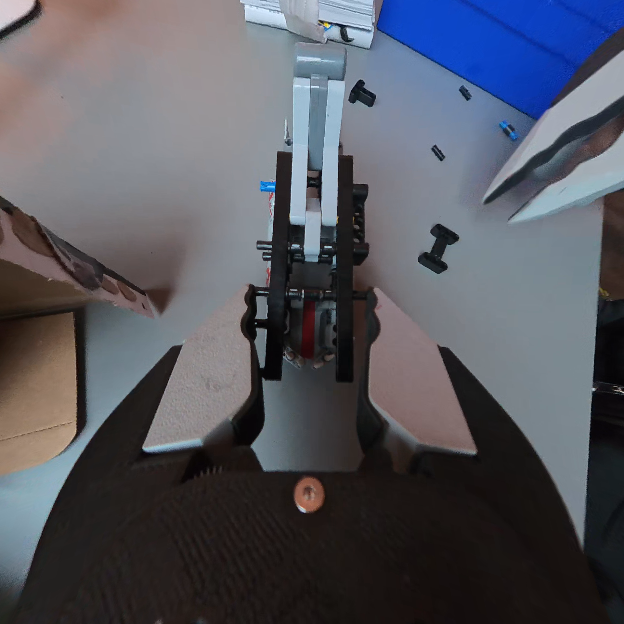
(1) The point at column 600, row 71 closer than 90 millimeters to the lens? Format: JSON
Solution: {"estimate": false}
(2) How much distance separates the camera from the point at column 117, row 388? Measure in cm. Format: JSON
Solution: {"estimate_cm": 15.8}
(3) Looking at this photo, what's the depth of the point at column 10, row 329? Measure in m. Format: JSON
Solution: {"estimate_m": 0.152}
